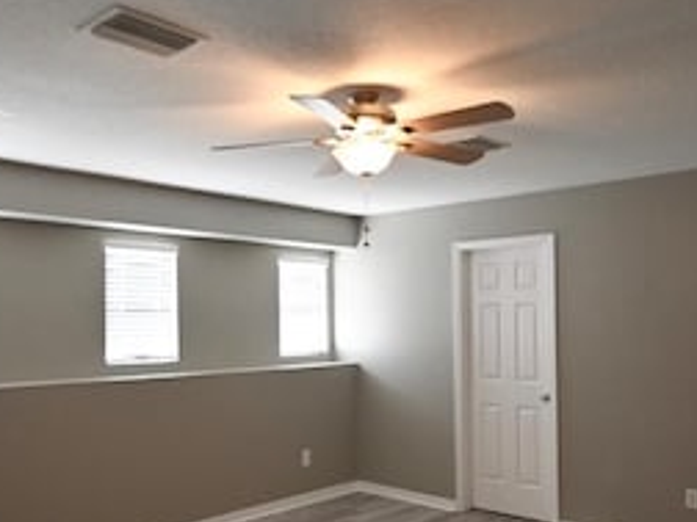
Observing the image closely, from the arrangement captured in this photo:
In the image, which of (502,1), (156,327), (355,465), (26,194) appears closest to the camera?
(502,1)

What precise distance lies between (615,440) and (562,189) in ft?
5.95

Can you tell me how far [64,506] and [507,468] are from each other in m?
3.27

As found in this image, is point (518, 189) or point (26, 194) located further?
point (518, 189)

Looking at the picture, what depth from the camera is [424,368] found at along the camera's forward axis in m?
5.89

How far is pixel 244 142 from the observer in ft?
12.2

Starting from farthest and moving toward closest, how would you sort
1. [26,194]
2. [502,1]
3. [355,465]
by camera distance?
[355,465] → [26,194] → [502,1]

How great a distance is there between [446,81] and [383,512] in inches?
150

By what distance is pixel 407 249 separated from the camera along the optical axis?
6.04 m

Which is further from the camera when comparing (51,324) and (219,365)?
(219,365)

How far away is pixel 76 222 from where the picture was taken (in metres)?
4.41

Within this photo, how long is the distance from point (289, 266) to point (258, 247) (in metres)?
0.40

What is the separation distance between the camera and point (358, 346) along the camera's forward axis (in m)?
6.35

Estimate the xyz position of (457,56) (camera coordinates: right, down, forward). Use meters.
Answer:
(0.38, -0.73, 2.59)

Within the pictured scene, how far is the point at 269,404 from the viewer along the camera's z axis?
18.2 feet

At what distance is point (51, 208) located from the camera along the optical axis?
14.0 feet

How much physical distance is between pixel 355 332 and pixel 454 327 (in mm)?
1066

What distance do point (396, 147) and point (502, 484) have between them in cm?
351

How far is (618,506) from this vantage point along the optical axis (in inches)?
188

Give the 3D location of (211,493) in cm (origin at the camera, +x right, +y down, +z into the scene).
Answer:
(-103, 173, 503)

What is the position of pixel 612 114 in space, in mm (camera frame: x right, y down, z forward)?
(1214, -670, 3368)

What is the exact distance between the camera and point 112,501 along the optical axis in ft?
14.6

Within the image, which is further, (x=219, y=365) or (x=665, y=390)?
(x=219, y=365)
